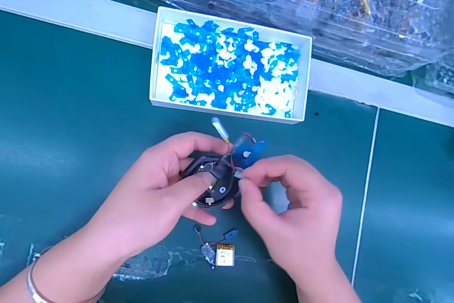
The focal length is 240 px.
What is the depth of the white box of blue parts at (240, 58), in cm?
27.6
